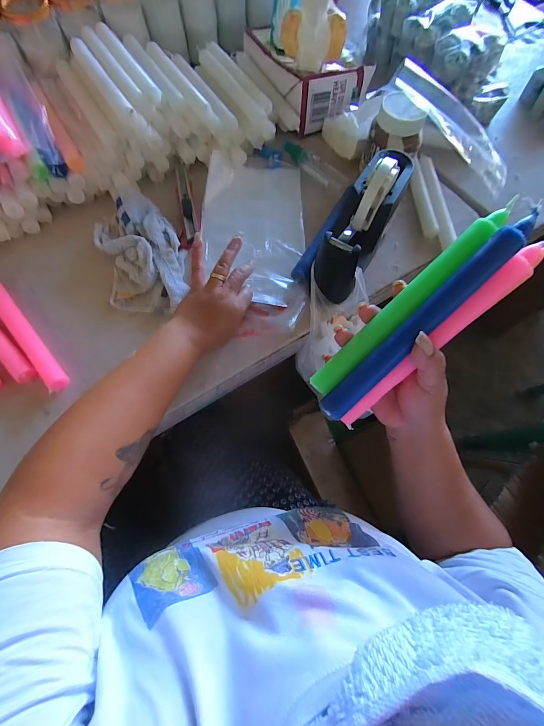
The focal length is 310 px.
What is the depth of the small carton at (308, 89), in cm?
56.5
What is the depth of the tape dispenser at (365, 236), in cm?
40.6
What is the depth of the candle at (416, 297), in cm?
26.3
